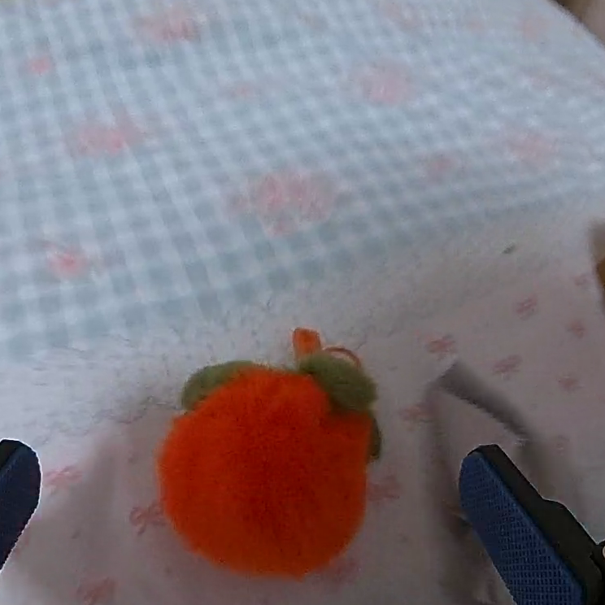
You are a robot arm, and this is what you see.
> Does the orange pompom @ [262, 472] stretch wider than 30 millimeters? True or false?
true
